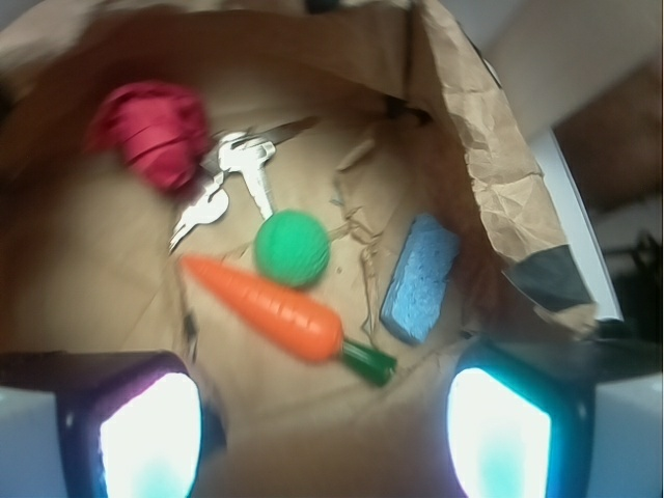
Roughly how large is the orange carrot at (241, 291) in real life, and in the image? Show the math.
Physical size: about 10.3 cm
Edges: (181, 257), (341, 349)
Size in the image = sqrt((341 - 181)^2 + (349 - 257)^2) = 185 px
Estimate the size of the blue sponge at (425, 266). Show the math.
Physical size: about 7.0 cm
Edges: (400, 338), (441, 225)
Size in the image = sqrt((441 - 400)^2 + (338 - 225)^2) = 120 px
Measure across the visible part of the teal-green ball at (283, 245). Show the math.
Physical size: about 3.9 cm
Edges: (257, 236), (327, 260)
Size in the image = sqrt((327 - 257)^2 + (260 - 236)^2) = 74 px
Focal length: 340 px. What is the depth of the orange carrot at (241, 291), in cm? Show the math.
Depth = focal length * physical size / size in the image = 340 * 10.3 / 185 = 18.9 cm
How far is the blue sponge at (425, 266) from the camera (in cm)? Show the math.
Depth = focal length * physical size / size in the image = 340 * 7.0 / 120 = 19.8 cm
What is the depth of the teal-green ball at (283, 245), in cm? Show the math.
Depth = focal length * physical size / size in the image = 340 * 3.9 / 74 = 17.9 cm
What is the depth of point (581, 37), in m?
0.166
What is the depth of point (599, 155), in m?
0.304
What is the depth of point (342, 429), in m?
0.188
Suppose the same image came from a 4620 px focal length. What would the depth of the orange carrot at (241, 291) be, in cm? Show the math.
Depth = focal length * physical size / size in the image = 4620 * 10.3 / 185 = 257.2 cm
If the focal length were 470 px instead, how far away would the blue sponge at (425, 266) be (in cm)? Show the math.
Depth = focal length * physical size / size in the image = 470 * 7.0 / 120 = 27.4 cm
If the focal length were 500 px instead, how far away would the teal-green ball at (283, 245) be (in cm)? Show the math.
Depth = focal length * physical size / size in the image = 500 * 3.9 / 74 = 26.4 cm
